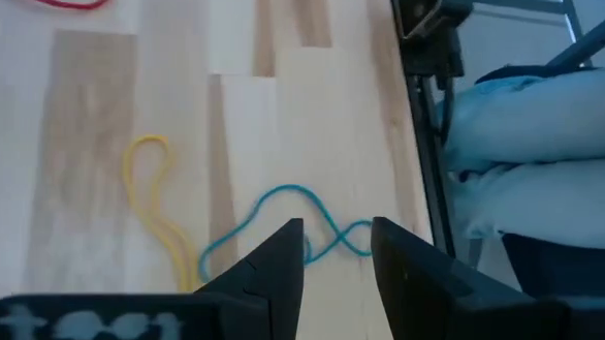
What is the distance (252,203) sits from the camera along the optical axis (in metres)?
0.203

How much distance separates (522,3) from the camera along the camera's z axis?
146.9 centimetres

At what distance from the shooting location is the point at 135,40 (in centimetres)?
21.5

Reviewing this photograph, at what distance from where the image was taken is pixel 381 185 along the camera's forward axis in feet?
0.739

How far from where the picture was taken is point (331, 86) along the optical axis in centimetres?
23.8

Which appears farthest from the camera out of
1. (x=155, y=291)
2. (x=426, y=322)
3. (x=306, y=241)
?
(x=306, y=241)

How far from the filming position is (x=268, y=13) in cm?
24.3

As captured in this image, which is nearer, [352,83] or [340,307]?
[340,307]

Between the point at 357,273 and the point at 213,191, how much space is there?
101mm

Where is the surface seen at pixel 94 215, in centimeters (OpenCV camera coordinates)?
(-11.3, 2.5, 18.3)

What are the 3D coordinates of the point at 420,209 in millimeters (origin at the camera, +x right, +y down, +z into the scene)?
(81, 27, 227)

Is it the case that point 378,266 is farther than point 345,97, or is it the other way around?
point 345,97

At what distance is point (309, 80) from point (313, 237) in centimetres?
10.9

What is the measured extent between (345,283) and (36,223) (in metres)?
0.172

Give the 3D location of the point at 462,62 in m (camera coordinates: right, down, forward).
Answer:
(0.107, -0.072, 0.221)

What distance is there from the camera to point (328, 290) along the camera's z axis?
0.651 ft

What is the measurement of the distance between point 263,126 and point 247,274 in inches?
6.24

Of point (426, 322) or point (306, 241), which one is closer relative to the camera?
point (426, 322)

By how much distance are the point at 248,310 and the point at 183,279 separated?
160mm

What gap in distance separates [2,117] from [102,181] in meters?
0.064

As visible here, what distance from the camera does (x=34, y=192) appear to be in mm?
179

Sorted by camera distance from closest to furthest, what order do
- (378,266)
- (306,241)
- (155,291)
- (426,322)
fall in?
(426,322)
(378,266)
(155,291)
(306,241)

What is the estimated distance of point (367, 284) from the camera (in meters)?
0.204
